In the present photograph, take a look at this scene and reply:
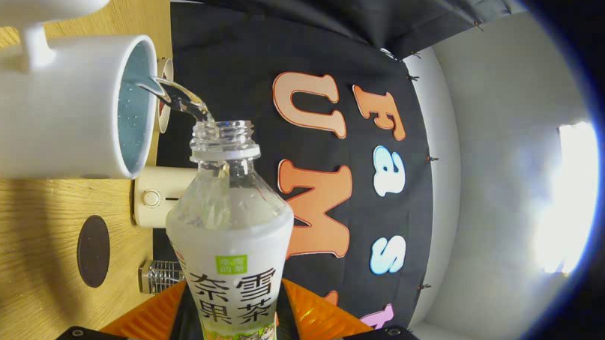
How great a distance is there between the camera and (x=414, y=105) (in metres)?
1.410

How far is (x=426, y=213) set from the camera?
1212 mm

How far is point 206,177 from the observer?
90mm

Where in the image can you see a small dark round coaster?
[93,252]

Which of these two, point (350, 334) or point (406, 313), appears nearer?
point (350, 334)

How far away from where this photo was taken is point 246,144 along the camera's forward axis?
9.3 centimetres

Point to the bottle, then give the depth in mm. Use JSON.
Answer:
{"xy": [232, 254], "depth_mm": 82}

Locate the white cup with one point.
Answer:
[52,107]

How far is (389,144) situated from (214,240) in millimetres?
1136

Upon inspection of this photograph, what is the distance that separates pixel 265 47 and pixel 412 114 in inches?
37.40

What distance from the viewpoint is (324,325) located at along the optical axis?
89mm

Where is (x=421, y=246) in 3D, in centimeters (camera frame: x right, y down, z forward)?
(67.3, 44.6, 115.8)

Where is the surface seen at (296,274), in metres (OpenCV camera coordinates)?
(-0.002, 0.384, 0.732)

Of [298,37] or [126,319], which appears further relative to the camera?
[298,37]

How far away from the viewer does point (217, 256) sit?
8.1 cm

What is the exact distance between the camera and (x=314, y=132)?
873 millimetres

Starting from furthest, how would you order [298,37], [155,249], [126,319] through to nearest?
[298,37] > [155,249] > [126,319]

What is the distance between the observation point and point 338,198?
86.2 centimetres

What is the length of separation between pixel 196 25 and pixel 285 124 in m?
0.603

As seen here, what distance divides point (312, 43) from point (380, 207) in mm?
891
